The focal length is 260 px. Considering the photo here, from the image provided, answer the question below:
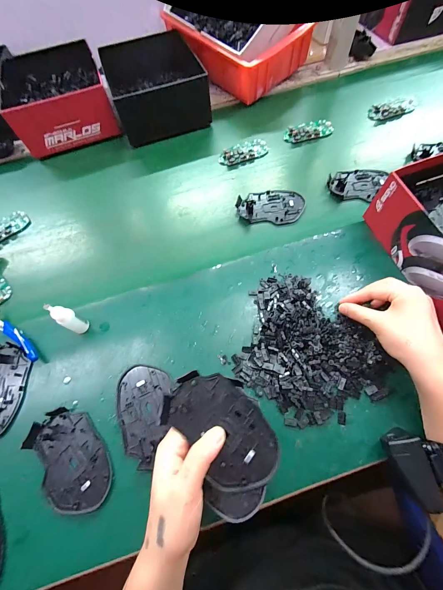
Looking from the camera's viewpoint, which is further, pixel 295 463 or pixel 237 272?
pixel 237 272

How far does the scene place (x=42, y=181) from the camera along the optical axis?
52.5 centimetres

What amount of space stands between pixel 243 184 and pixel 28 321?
0.422m

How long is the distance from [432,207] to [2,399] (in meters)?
0.631

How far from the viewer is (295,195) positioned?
45.7cm

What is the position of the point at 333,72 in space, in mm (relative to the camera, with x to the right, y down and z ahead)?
(261, -520, 600)

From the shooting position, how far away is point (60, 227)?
46.3 cm

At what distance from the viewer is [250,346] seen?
1.117ft

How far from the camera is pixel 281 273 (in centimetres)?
38.4

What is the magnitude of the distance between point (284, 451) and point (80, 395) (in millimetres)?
262

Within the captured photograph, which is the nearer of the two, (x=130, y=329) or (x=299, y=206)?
(x=130, y=329)

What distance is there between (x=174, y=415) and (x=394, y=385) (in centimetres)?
26.5

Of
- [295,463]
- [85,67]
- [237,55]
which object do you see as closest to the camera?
[295,463]

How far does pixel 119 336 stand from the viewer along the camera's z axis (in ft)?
1.187

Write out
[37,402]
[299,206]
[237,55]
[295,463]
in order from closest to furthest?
1. [295,463]
2. [37,402]
3. [299,206]
4. [237,55]

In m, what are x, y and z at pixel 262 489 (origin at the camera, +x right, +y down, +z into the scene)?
(0.037, 0.172, 0.227)

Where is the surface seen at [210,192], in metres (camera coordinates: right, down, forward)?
(-0.020, -0.188, 0.474)

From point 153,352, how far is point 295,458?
21.6 centimetres

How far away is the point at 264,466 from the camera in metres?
0.231

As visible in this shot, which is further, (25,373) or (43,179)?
(43,179)

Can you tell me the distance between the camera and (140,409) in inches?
12.56

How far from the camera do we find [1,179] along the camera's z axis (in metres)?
0.513

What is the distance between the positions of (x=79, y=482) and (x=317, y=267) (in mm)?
408
